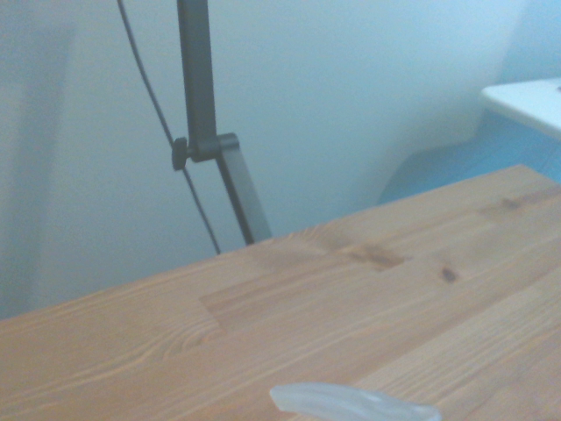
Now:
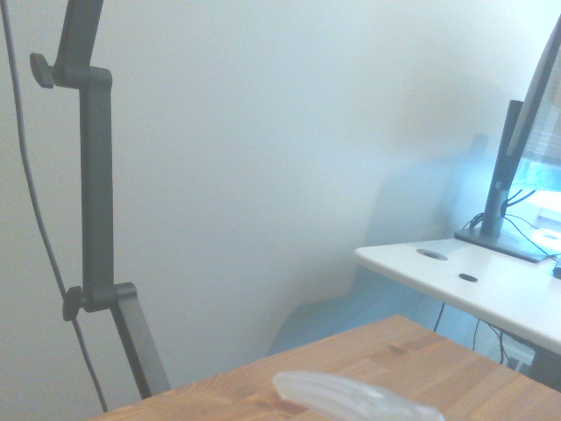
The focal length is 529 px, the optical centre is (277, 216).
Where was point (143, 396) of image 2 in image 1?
[246, 242]
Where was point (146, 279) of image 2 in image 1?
[255, 126]
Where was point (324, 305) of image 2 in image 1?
[443, 150]
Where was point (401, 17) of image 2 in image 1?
out of view
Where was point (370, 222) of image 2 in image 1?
[504, 56]
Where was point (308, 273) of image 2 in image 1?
[426, 116]
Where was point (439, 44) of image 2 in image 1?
out of view
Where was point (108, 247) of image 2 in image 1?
[208, 100]
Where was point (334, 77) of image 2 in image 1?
out of view
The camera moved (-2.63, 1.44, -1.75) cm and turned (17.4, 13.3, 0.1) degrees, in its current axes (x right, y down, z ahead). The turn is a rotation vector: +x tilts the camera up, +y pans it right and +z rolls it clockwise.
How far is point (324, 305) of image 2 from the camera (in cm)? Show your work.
Same point in image 1: (443, 150)
Lens distortion: small
With the camera's turn undone = (443, 150) rotated by (-17.4, -13.3, -0.1) degrees = (315, 312)
Disparity in x = 315 − 324 = -9 px, too small to triangulate
Estimated depth ≈ 124.3 cm
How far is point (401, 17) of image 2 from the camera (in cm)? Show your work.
Same point in image 1: out of view, so can't triangulate
Estimated depth ≈ 113.5 cm
